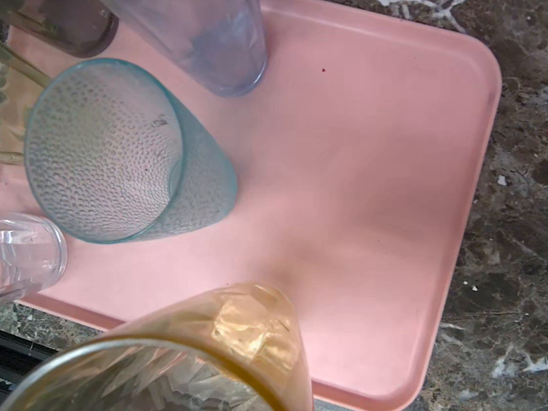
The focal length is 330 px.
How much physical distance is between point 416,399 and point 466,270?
102 mm

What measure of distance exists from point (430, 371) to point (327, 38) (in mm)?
253

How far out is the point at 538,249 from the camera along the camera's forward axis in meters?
0.227

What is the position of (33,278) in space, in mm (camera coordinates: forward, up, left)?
(264, -53, 178)

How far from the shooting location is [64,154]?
0.586 feet

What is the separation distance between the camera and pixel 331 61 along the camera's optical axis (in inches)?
10.40

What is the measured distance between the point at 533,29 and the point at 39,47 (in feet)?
1.282

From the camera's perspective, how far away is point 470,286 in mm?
234

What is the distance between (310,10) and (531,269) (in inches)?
9.77

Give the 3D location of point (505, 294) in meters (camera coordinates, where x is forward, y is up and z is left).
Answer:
(0.229, -0.063, -0.176)

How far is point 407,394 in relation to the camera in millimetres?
227

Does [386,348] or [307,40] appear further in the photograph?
[307,40]

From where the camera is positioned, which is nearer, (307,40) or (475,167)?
(475,167)

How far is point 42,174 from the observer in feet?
0.557

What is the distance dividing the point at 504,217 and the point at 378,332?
12.6 cm

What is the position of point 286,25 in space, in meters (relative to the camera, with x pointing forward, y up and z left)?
(0.273, 0.128, -0.012)

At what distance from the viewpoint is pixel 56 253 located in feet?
0.931

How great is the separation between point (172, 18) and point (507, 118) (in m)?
0.234

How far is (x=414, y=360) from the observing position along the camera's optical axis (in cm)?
23.2

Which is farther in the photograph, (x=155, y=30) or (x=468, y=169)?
(x=468, y=169)

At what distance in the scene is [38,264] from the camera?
26.6 centimetres
